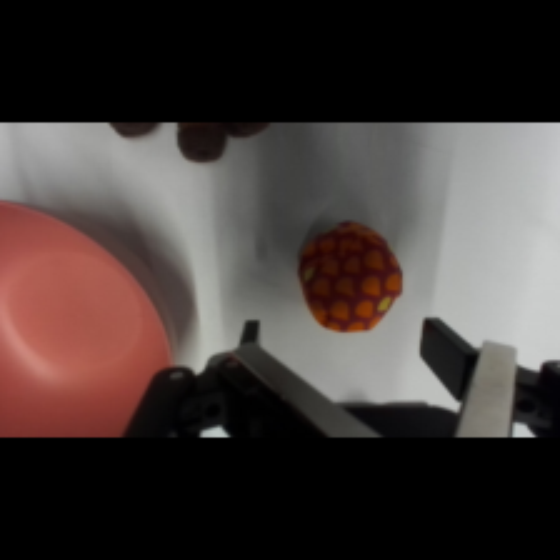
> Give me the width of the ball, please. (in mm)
approx. 52 mm
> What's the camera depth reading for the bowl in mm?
approx. 222 mm
